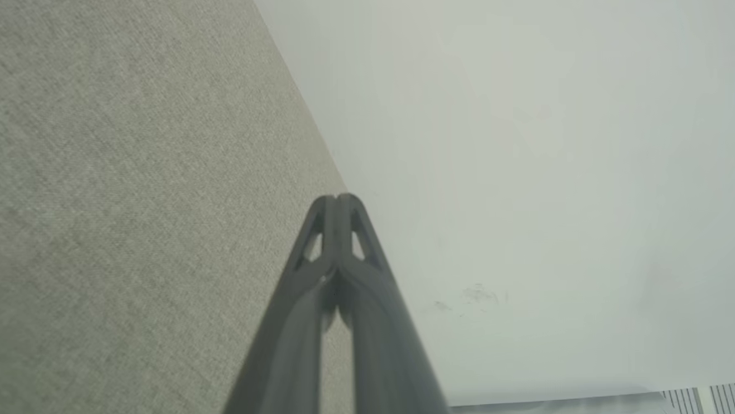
is the camera less than 500 mm away from the point at (170, 56)
Write 1 for yes and 0 for no.
1

Is the point at (236, 54) farther from the camera than the point at (103, 298), or is it the other way around? Reply in plain English.
The point at (236, 54) is the more distant one.

Please estimate how far the point at (68, 7) lies from the point at (170, 56). A rough figure will do. Reply in plain English.
Roughly 56 mm in a straight line.

what's the real distance the point at (94, 87) to the point at (253, 50)
A rough figure will do. Reply in plain English.
I'd say 156 mm.

If you stretched a string from the point at (103, 298) straight to the point at (239, 215), how long would it be? A rough figure will do. Reply in plain English.
About 94 mm.

